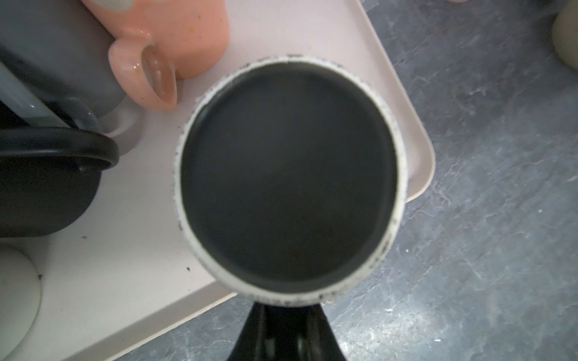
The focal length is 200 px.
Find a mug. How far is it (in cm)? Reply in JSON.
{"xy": [286, 144], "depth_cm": 6.9}
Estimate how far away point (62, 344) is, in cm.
14.7
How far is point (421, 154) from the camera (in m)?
0.178
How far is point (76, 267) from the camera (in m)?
0.153
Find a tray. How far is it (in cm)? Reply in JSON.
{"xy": [127, 283], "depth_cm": 15.5}
